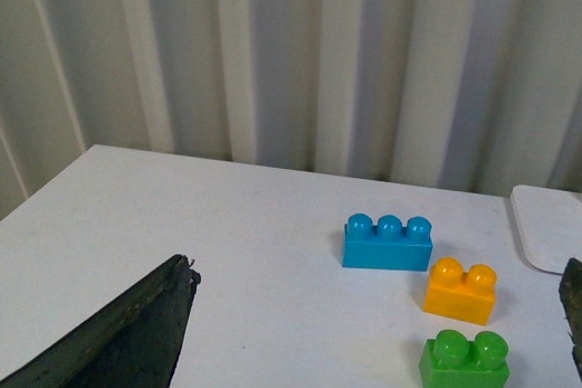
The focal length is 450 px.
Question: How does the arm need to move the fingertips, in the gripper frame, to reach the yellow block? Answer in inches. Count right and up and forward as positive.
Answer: 4.5, -9.4, 9.7

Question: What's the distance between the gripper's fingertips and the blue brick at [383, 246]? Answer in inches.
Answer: 15.5

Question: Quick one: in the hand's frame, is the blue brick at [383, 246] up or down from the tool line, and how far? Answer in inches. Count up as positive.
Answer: -9.2

